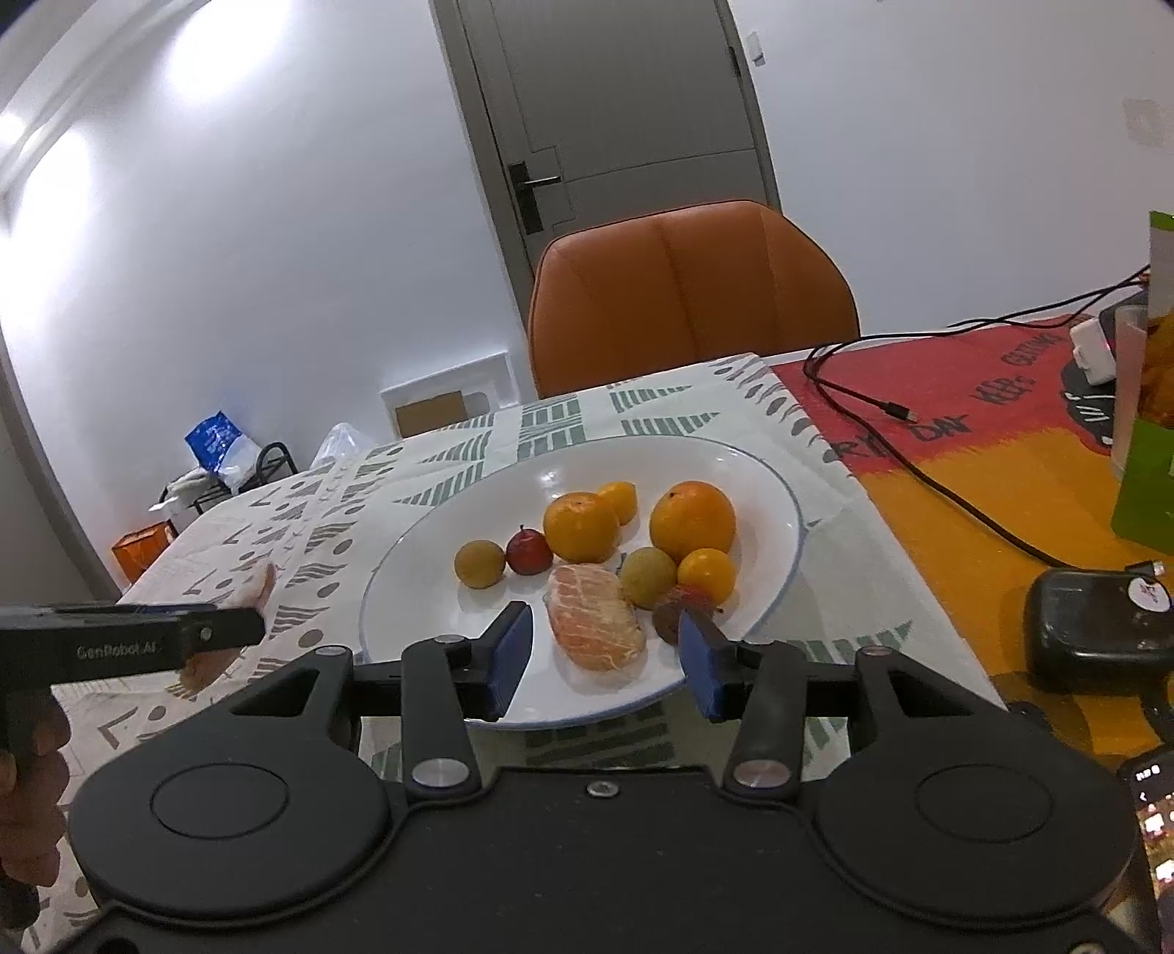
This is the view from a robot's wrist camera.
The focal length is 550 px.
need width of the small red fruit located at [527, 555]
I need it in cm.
It measures about 2.3 cm.
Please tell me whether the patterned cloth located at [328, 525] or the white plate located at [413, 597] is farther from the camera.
The patterned cloth.
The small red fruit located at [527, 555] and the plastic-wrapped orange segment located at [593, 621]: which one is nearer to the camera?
The plastic-wrapped orange segment is the nearer one.
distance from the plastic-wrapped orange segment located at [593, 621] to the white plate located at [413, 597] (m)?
Best guess: 0.100 m.
